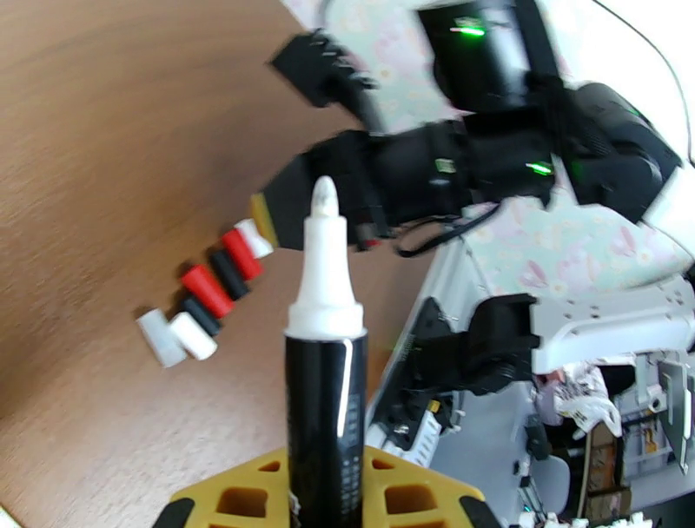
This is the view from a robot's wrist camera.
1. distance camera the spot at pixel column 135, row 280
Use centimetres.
21.4
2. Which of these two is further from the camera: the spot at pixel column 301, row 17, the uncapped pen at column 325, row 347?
spot at pixel column 301, row 17
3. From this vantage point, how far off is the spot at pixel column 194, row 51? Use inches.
11.7
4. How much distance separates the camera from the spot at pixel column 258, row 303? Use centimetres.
28.0
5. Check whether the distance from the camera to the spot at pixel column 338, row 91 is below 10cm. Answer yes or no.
No.
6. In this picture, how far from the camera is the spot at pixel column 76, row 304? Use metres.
0.179
